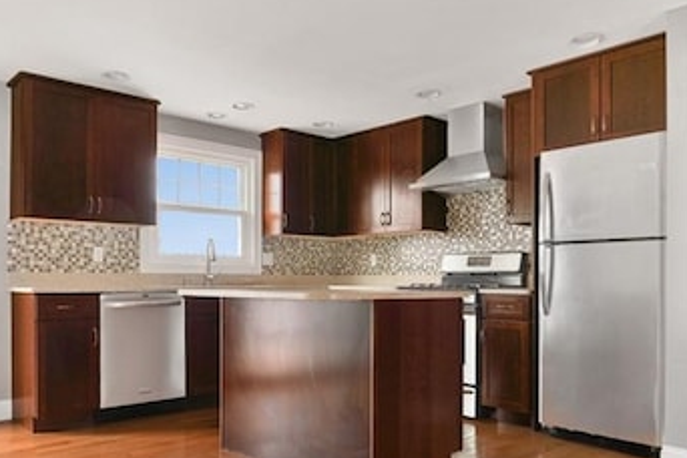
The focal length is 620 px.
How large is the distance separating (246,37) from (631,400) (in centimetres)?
286

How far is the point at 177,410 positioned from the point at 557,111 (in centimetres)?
328

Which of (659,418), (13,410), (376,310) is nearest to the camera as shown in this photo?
(376,310)

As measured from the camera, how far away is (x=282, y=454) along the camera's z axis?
9.83 ft

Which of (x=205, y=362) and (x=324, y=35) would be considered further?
(x=205, y=362)

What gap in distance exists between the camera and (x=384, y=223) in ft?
18.0

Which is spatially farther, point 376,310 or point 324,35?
point 324,35

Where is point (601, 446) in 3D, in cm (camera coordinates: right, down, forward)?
(145, 123, 340)

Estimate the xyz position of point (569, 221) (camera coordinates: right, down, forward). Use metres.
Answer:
(1.31, -0.03, 3.60)

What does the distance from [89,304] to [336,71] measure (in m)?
2.18

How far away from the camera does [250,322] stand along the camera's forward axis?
328 cm

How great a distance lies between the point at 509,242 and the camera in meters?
4.92

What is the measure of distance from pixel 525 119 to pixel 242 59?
196 cm

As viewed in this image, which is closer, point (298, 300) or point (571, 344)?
point (298, 300)

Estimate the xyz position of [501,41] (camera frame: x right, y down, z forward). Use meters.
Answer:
(0.88, -1.03, 3.52)

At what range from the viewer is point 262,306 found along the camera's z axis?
3184mm

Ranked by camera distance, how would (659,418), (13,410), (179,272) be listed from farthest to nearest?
(179,272), (13,410), (659,418)

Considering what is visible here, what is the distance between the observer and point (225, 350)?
3501 mm

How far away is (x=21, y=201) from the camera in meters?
4.11

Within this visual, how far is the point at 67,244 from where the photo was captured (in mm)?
4519

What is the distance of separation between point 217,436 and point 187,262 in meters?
1.85

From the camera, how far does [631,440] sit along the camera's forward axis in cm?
321

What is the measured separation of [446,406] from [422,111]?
2864 mm
